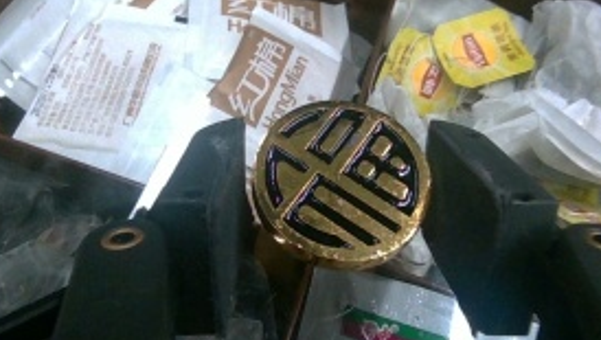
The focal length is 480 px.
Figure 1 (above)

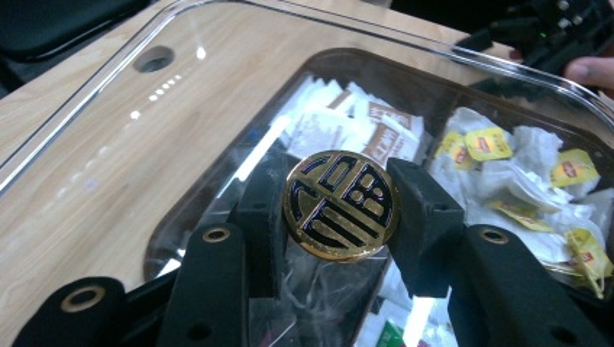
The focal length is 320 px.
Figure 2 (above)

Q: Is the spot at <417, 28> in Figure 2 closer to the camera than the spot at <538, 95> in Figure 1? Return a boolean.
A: false
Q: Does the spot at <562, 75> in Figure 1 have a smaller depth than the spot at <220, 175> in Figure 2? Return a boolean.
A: true
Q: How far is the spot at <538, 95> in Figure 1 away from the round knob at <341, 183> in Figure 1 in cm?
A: about 9.8cm
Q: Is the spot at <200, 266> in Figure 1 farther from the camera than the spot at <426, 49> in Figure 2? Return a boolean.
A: false
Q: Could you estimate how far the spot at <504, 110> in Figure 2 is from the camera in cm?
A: about 25.3cm
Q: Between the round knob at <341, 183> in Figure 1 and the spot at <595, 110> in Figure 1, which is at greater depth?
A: the spot at <595, 110> in Figure 1
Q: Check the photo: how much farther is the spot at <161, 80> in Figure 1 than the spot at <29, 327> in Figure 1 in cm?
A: about 9.6cm
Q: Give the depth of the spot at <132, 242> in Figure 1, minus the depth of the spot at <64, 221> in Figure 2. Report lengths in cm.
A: -18.1cm
